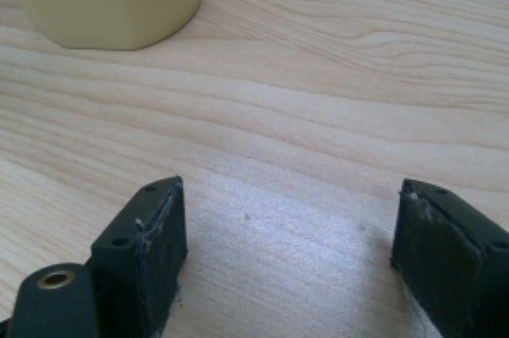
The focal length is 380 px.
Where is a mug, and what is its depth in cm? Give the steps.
Position in the image: (94, 14)
Edges: (29, 15), (192, 15)
Size in the image = 192 - 29 = 163 px
True size ≈ 5.9 cm
Depth = focal length · true size / size in the image = 380 · 5.9 / 163 = 13.8 cm
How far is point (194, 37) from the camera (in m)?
0.151
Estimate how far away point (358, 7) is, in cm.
16.0
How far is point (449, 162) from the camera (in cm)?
12.2
